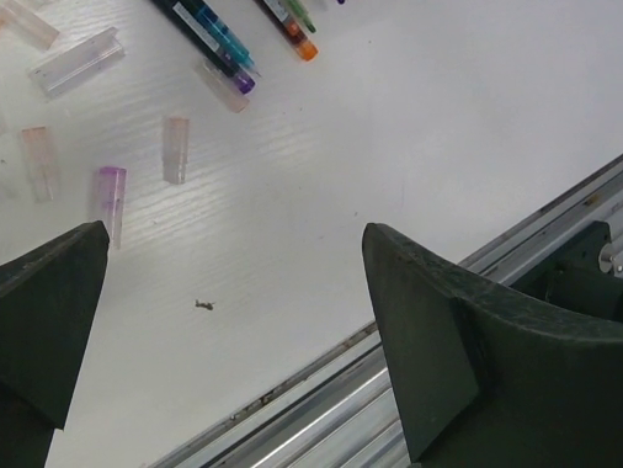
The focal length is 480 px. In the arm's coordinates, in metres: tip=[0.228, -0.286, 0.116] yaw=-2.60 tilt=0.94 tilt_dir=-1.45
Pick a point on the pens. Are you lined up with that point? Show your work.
Pens: pixel (188, 3)
Where the gripper would land if lowered vertically: (138, 201)
Offset right in the picture ≈ 0.023 m
Offset up in the picture ≈ 0.097 m
Picture right, in the arm's axes = (cos(yaw), sin(yaw)) = (cos(-2.60), sin(-2.60)) = (-0.857, -0.516)
Picture up, in the arm's axes = (-sin(yaw), cos(yaw)) = (0.516, -0.857)
Move = offset right · picture right + offset up · picture up = 0.023 · (-0.857, -0.516) + 0.097 · (0.516, -0.857) = (0.030, -0.095) m
New position = tip + move = (0.228, -0.286) + (0.030, -0.095) = (0.258, -0.381) m
Length of the move = √(0.030² + (-0.095)²) = 0.100 m
Lined up (within 0.02 m)? 0.100 ≥ 0.02, so no
